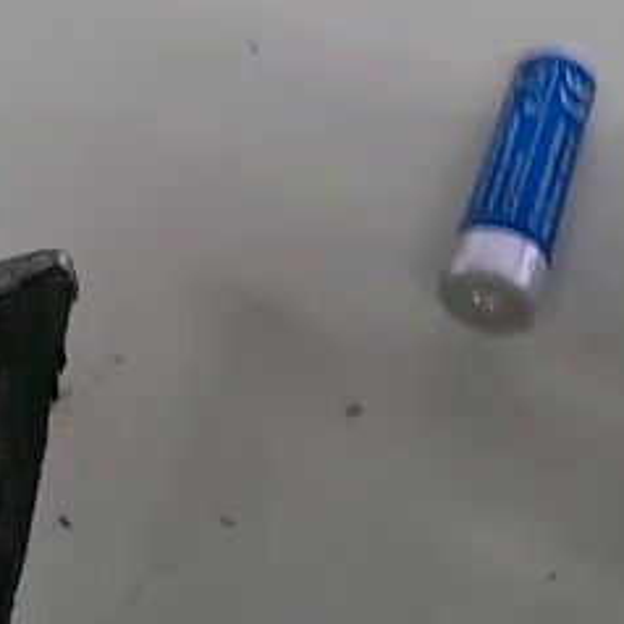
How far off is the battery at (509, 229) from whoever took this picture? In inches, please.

about 5.8 inches

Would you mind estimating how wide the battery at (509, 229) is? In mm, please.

about 14 millimetres

